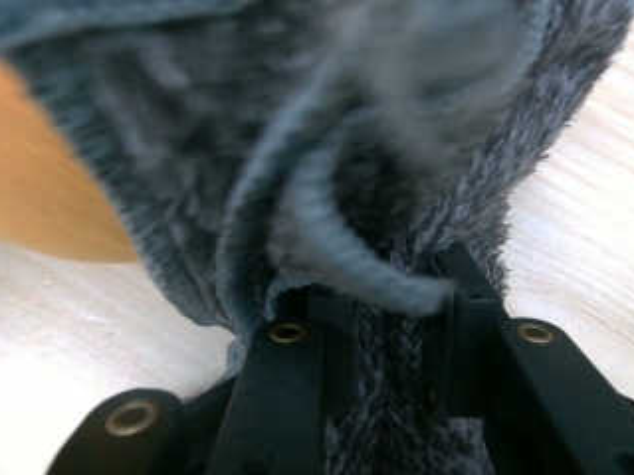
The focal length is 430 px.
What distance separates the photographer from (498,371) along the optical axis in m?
0.068

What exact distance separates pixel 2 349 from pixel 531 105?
0.145 metres

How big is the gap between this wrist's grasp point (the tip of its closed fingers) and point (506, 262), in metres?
0.045

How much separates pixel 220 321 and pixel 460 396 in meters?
0.059

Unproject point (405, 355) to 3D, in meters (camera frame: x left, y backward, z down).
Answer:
(-0.018, -0.088, 0.025)

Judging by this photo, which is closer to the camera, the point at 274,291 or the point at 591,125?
the point at 274,291

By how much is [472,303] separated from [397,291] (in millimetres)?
15

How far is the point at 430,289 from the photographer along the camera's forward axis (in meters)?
0.080

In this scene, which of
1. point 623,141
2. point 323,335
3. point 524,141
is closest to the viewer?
point 323,335

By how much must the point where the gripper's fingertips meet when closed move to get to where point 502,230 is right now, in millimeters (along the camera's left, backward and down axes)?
(-40, -18, -9)

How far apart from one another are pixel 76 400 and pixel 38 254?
4.2cm

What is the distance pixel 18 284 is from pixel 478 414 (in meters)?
0.123

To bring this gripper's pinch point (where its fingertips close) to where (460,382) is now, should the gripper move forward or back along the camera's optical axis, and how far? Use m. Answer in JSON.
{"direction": "back", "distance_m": 0.036}

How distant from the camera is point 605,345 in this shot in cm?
12.4

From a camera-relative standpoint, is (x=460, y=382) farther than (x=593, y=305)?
No

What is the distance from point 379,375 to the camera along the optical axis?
8.9cm

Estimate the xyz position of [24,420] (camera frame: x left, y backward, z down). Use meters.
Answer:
(0.075, -0.116, 0.047)

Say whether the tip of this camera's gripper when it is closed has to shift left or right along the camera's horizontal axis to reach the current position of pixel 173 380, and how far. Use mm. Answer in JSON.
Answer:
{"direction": "left", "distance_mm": 56}

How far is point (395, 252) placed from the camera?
9.0cm

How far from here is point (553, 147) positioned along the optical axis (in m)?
0.141

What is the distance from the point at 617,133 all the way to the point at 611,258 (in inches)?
1.84

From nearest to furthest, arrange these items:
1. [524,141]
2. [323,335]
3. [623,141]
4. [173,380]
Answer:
[323,335]
[524,141]
[173,380]
[623,141]

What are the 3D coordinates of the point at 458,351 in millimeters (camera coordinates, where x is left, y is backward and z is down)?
(-25, -73, 20)

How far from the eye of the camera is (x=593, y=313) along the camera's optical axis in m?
0.127

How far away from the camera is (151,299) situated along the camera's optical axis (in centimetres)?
12.5

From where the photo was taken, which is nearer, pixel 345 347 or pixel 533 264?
pixel 345 347

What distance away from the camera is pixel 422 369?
8.8cm
